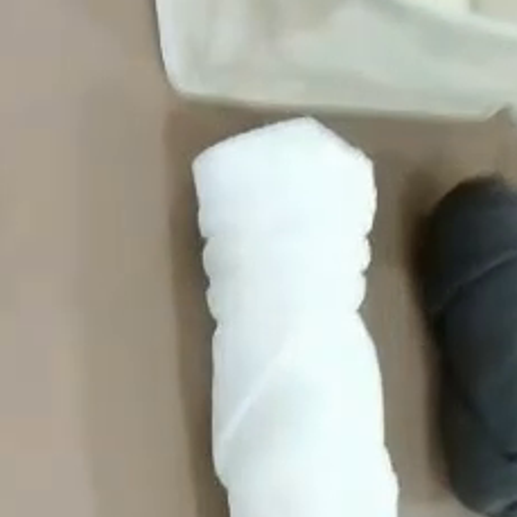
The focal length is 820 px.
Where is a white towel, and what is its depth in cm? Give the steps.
Pixel: (294, 357)
Endpoints: (212, 363), (377, 351)
Size in the image = sqrt((377 - 212)^2 + (363 - 351)^2) = 165 px
Actual size: about 7.6 cm
Depth = focal length * actual size / size in the image = 820 * 7.6 / 165 = 37.8 cm
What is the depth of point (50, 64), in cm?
34.5
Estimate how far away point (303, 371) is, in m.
0.36
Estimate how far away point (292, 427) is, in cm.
35.4
